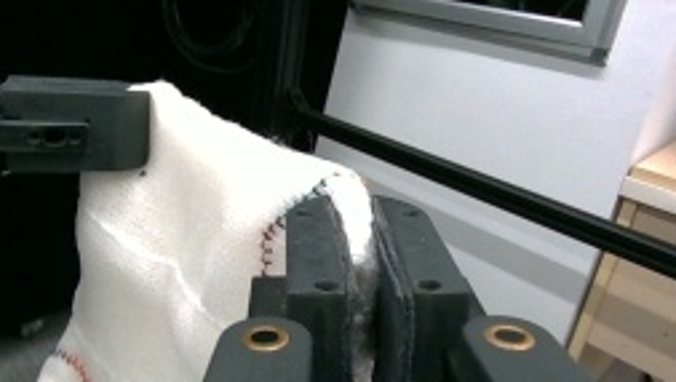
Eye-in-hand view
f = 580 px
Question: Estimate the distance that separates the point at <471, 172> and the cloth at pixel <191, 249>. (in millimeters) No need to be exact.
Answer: 944 mm

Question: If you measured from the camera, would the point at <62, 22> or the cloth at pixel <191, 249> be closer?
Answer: the cloth at pixel <191, 249>

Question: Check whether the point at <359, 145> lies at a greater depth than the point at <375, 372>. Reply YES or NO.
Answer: YES

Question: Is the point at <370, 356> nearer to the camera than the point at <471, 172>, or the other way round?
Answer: the point at <370, 356>

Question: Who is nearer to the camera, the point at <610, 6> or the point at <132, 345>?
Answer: the point at <132, 345>

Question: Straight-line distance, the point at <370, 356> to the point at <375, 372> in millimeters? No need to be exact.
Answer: 3 mm

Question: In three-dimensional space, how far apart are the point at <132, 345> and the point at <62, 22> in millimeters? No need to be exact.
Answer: 1096 mm

